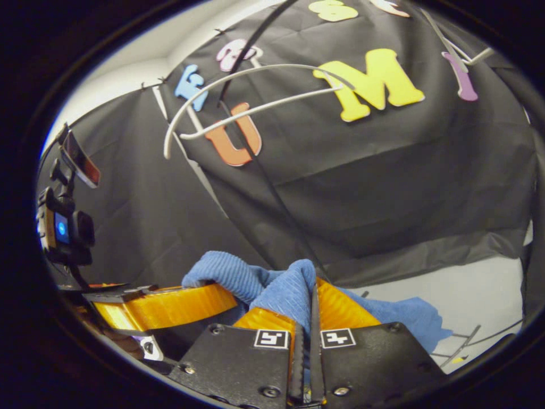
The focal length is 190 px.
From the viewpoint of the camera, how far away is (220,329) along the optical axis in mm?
62

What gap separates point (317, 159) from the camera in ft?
2.240

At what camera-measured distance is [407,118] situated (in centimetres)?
49.1

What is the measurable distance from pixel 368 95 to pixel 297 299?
2.414ft

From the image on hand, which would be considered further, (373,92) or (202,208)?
(202,208)

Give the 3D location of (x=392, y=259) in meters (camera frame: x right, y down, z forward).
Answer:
(0.737, 0.379, 0.942)

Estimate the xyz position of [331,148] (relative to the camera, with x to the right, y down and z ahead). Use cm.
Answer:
(21.2, -24.3, 65.0)

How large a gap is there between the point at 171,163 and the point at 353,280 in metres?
1.310

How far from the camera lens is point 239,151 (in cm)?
74.6

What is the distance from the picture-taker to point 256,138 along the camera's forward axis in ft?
2.280

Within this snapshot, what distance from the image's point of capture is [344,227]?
796 mm

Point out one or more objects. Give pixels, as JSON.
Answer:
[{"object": "pale floor", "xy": [474, 301]}]

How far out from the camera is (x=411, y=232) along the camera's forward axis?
0.743 meters

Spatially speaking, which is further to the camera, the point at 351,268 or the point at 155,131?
the point at 351,268

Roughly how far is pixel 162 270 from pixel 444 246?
5.888 feet

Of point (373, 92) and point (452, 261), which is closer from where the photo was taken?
point (373, 92)

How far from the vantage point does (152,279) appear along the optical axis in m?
0.908

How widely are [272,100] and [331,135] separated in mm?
269
